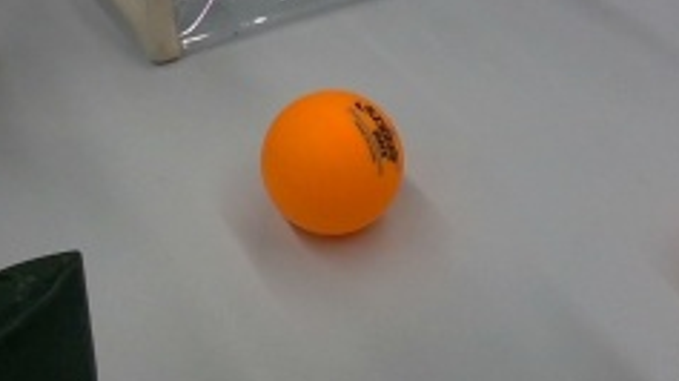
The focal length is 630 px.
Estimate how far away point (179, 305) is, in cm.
16.8
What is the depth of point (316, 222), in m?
0.169
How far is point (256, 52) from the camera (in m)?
0.241
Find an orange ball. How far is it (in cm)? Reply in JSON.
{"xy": [333, 150], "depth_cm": 15.9}
